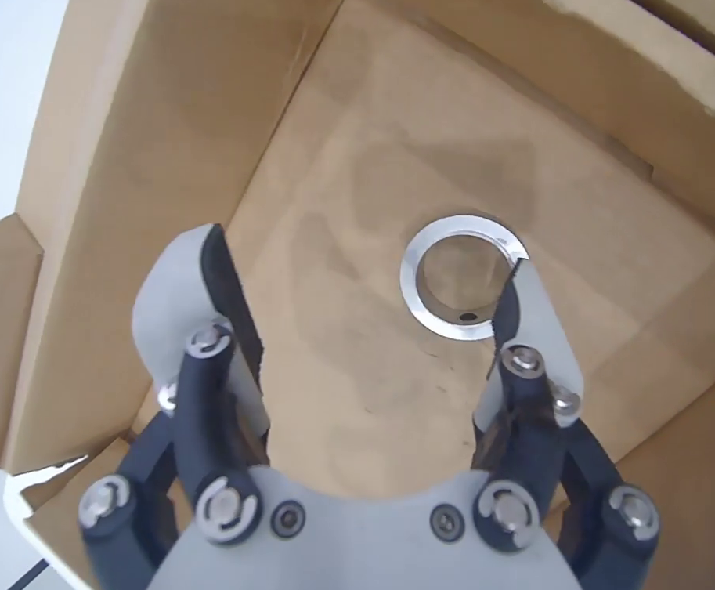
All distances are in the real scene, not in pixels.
direct distance pixel (66,301)–pixel (399,331): 5.5 inches
depth at pixel (66,301): 6.0 inches
camera proximity pixel (214,428) vs pixel (456,97): Pixel (214,428)
pixel (598,257) vs pixel (68,322) closest: Pixel (598,257)
pixel (651,389) depth estimate: 5.6 inches
